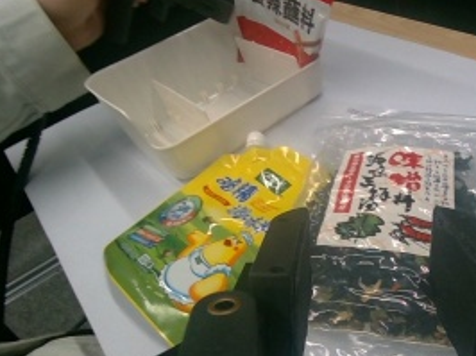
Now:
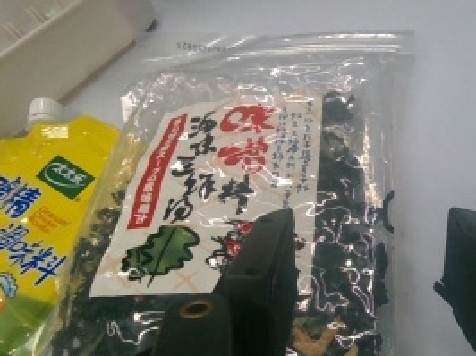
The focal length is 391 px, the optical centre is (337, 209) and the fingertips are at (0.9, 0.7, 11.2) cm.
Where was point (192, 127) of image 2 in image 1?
[368, 160]
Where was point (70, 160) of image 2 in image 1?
[276, 171]
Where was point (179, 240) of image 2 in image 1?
[371, 221]
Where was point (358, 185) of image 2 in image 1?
out of view
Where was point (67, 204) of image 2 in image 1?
[275, 198]
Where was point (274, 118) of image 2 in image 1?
[423, 162]
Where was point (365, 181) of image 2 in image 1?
out of view
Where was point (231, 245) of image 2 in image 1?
[405, 228]
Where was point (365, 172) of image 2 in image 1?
out of view
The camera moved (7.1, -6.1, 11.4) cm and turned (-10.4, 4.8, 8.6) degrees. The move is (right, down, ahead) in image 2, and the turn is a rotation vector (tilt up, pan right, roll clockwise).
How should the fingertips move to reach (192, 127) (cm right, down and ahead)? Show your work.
Same point in image 1: (368, 160)
Lens distortion: small
With the camera's turn undone = (368, 160) rotated by (10.4, -4.8, -8.6) degrees = (322, 84)
Disparity in x = 322 - 192 = 130 px
Pixels from centre = 322 - 337 = -15 px
Depth = (focal length * move right - pixels from centre * move ahead) / disparity = (391 * 7.1 - (-15) * 11.4) / 130 = (2776.1 - (-171)) / 130 = 2947.1 / 130 = 22.7 cm
Right of the camera = (x - centre x) * depth / focal length = (192 - 337) * 22.7 / 391 = -8.4 cm
Down from the camera = (y - centre y) * depth / focal length = (127 - 209) * 22.7 / 391 = -4.8 cm
From the fingertips = (right, down, depth) - fingertips = (-8.4, -4.8, 22.7) - (0.9, 0.7, 11.2) = (-9.3, -5.5, 11.5) cm
Between the fingers? no
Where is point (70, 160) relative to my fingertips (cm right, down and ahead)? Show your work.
Same point in image 1: (276, 171)
Lens distortion: small
With the camera's turn undone = (276, 171) rotated by (10.4, -4.8, -8.6) degrees = (229, 109)
Disparity in x = 229 - 70 = 159 px
Pixels from centre = 229 - 337 = -108 px
Depth = (focal length * move right - pixels from centre * move ahead) / disparity = (391 * 7.1 - (-108) * 11.4) / 159 = (2776.1 - (-1231.2)) / 159 = 4007.3 / 159 = 25.2 cm
Right of the camera: about -17.4 cm
Down from the camera: about -3.2 cm
From the fingertips = (right, down, depth) - fingertips = (-17.4, -3.2, 25.2) - (0.9, 0.7, 11.2) = (-18.3, -3.9, 14.0) cm
Between the fingers? no
